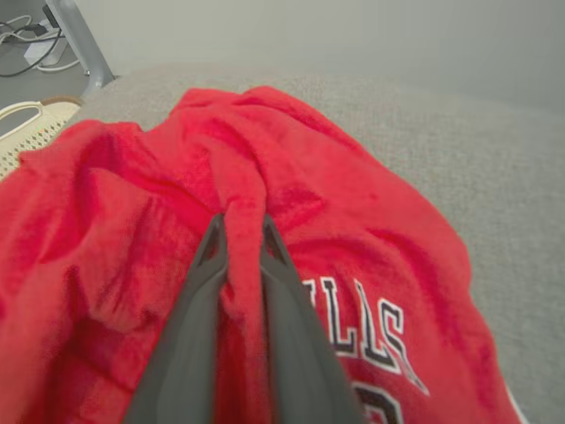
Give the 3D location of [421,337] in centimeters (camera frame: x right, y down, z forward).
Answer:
(4.4, 4.0, 9.7)

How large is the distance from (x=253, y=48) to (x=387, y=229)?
479mm

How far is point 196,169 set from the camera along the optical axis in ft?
0.412

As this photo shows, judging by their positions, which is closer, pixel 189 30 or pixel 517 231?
pixel 517 231

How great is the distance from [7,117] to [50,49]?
456mm

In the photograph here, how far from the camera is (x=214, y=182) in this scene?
0.396 ft

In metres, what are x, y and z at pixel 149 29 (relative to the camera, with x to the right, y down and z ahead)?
(-0.248, -0.343, 0.495)

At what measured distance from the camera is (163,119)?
0.182 m

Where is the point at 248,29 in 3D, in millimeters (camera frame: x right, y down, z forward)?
(-55, -300, 456)

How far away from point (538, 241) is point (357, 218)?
86 millimetres

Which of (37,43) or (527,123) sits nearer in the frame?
(527,123)

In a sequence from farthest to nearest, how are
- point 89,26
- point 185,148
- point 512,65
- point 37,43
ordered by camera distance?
point 37,43
point 89,26
point 512,65
point 185,148

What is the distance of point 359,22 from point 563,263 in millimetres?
405

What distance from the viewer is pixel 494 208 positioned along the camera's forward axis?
0.142m

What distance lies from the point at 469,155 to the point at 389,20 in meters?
0.336

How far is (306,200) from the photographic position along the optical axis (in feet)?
0.381

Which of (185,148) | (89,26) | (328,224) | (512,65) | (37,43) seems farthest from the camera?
(37,43)

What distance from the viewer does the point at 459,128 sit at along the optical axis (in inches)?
6.85

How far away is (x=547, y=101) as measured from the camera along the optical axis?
1.429 ft

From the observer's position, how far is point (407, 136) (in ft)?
0.548

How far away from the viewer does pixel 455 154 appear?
0.527 feet

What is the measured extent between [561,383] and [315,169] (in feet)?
0.378

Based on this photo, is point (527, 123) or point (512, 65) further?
point (512, 65)
